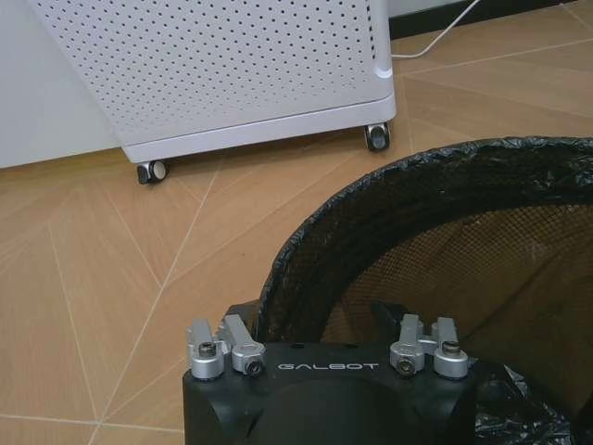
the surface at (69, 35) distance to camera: 0.60m
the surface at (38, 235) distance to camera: 0.80m
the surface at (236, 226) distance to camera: 0.65m
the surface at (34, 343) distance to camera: 0.58m
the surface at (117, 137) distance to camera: 0.75m
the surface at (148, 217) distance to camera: 0.74m
